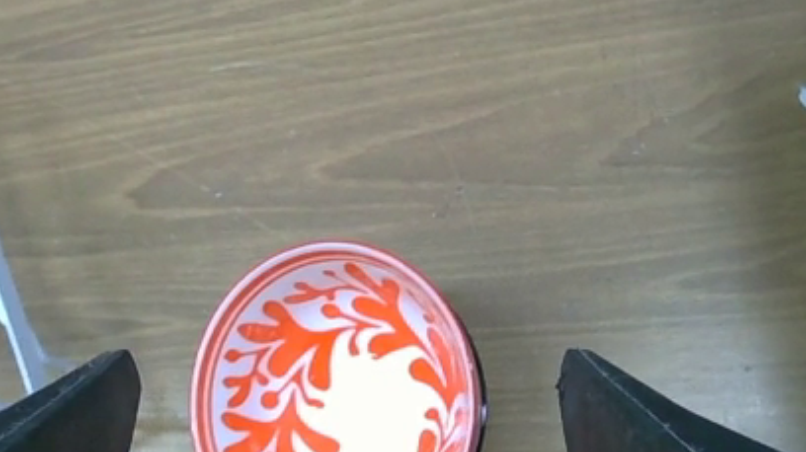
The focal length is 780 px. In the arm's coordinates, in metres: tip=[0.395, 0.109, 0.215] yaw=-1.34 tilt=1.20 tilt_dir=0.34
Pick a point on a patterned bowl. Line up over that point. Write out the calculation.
Patterned bowl: pixel (338, 413)
Where the gripper would land: (461, 435)
Error right in the image ~ -0.057 m
Error up in the image ~ 0.015 m
Image right, in the arm's axes = (cos(yaw), sin(yaw)) = (cos(-1.34), sin(-1.34)) = (0.229, -0.973)
Image up, in the arm's axes = (-sin(yaw), cos(yaw)) = (0.973, 0.229)
Move = error right * image right + error up * image up = -0.057 * (0.229, -0.973) + 0.015 * (0.973, 0.229) = (0.002, 0.059) m
Target = tip + move = (0.395, 0.109) + (0.002, 0.059) = (0.397, 0.168) m
Length of the move = sqrt(0.002**2 + 0.059**2) = 0.059 m
Lined up already (within 0.02 m)? 0.059 >= 0.02, so no
